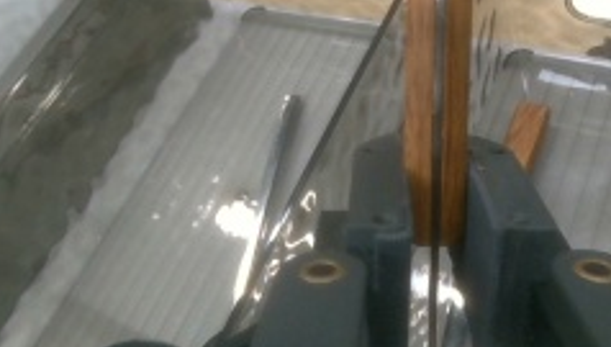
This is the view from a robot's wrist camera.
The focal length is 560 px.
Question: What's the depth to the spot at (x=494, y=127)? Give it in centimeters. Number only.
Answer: 27.2

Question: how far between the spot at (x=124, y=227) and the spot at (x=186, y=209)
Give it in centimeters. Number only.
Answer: 3.8

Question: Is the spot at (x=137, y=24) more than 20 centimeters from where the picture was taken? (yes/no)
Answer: Yes.

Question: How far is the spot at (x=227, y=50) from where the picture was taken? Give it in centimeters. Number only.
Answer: 37.0

